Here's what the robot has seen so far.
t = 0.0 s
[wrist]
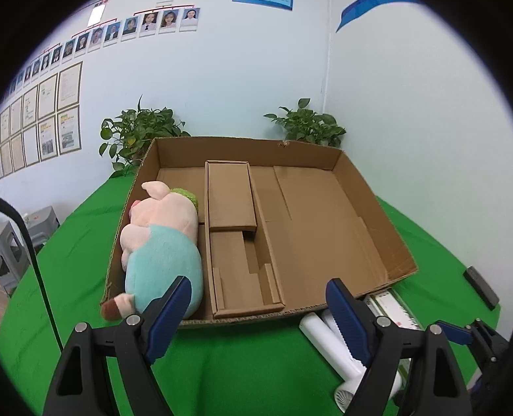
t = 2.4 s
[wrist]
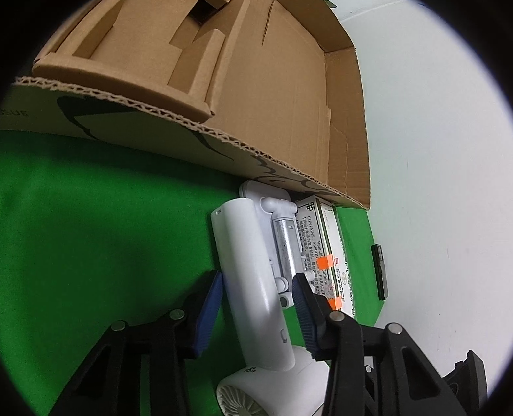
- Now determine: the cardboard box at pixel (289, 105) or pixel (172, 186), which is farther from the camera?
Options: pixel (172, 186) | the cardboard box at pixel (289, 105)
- the cardboard box at pixel (289, 105)
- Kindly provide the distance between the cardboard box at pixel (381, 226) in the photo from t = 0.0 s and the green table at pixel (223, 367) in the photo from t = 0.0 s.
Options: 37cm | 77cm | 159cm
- 37cm
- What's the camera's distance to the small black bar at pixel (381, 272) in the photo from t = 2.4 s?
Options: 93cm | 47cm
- 47cm
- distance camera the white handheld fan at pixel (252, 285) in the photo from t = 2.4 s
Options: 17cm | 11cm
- 11cm
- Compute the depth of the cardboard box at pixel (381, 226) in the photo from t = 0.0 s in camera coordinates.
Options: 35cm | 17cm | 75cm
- 35cm
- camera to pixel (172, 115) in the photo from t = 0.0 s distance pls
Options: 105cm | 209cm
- 105cm
